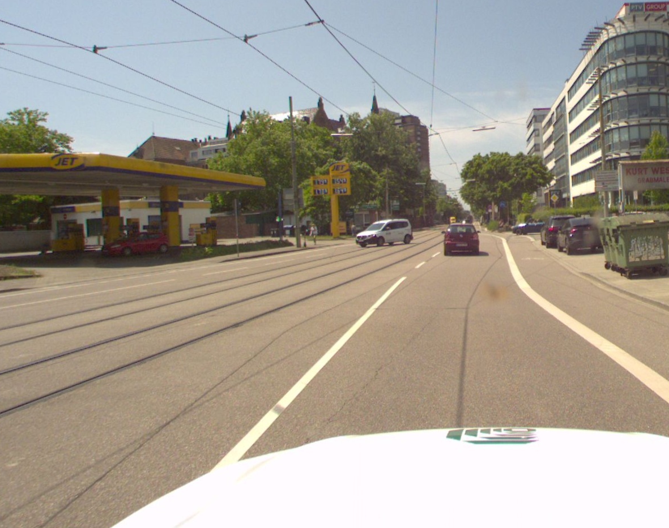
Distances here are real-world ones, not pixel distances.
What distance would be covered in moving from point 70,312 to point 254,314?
4.67 metres

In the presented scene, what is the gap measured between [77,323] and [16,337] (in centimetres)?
134

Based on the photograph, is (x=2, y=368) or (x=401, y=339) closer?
(x=401, y=339)

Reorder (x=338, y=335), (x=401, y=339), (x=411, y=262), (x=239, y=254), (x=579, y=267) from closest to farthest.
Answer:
1. (x=401, y=339)
2. (x=338, y=335)
3. (x=579, y=267)
4. (x=411, y=262)
5. (x=239, y=254)

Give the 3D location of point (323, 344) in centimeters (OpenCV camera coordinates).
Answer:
(-5, 101, 744)

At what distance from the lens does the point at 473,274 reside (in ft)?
51.3

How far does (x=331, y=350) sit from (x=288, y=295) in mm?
6485

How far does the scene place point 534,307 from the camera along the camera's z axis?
9173mm

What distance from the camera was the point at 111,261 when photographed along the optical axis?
36.7 m

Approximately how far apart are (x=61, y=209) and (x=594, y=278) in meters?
63.3

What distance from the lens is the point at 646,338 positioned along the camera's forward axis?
6.32 meters

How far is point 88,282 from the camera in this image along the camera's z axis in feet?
77.1

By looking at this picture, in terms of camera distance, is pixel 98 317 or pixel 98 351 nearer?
pixel 98 351

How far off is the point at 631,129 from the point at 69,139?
6829cm

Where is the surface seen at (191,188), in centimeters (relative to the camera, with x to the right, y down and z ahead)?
(-1025, -589, 4664)

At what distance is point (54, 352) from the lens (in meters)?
8.96

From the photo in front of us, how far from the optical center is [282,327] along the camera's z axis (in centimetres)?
885

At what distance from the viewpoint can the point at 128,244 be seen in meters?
39.8

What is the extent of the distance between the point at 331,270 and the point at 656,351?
15.0 m

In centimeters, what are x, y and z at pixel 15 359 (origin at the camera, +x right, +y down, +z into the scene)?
(-392, 118, 869)

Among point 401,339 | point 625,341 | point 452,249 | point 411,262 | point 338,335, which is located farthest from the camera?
point 452,249

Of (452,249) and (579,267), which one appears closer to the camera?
(579,267)

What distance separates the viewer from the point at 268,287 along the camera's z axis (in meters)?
15.8
